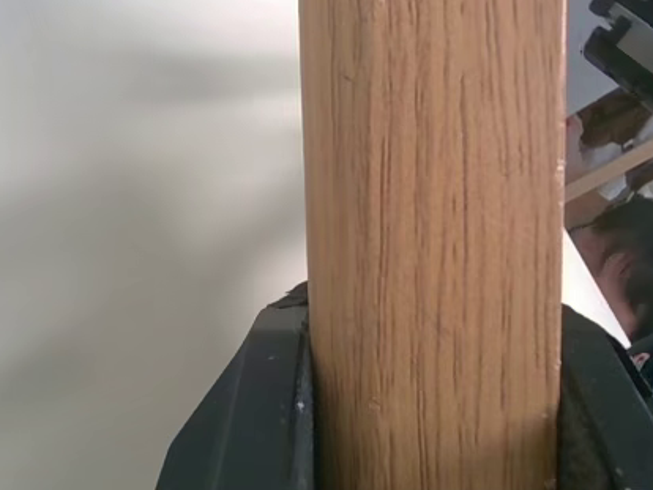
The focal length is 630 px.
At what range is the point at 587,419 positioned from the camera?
0.060 meters

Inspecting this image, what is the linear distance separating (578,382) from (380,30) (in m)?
0.043

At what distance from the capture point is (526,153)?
0.064 m

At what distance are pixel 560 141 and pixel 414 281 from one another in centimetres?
2.1

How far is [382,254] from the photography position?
6.5 cm

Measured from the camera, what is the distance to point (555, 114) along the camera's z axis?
64 millimetres

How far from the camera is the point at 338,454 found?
0.227ft

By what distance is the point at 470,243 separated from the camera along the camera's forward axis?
64 mm

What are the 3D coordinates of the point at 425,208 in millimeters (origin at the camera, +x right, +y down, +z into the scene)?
(10, -4, 64)

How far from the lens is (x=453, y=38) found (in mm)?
63

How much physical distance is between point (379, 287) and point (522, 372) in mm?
18

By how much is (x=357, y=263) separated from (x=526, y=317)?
0.74 inches

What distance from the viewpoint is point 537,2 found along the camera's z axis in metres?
0.063

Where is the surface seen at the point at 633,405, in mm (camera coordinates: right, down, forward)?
(31, 17, 61)

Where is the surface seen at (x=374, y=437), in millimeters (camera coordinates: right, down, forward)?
(5, 21, 66)

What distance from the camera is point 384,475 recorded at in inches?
2.61

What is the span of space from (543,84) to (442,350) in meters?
0.030
